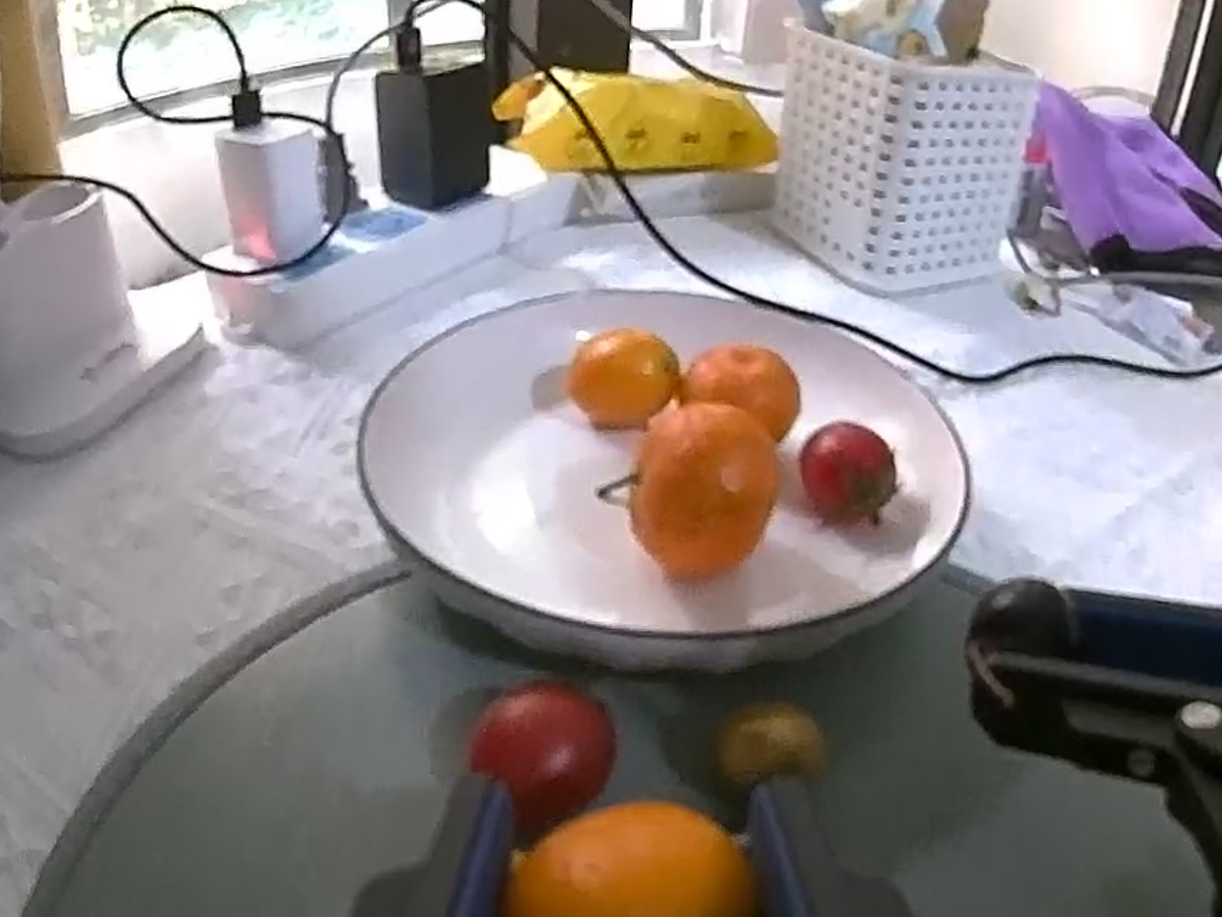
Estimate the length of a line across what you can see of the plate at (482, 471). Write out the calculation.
Real size ≈ 17.1 cm
Edges: (360, 475), (968, 486)
Apparent size = √((968 - 360)² + (486 - 475)²) = 608 px
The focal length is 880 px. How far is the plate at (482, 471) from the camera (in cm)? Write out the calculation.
Depth = focal length · real size / apparent size = 880 · 17.1 / 608 = 24.8 cm
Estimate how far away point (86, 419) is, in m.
0.28
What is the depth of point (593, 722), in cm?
18.5
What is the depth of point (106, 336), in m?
0.32
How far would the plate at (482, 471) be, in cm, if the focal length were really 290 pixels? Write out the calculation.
Depth = focal length · real size / apparent size = 290 · 17.1 / 608 = 8.2 cm
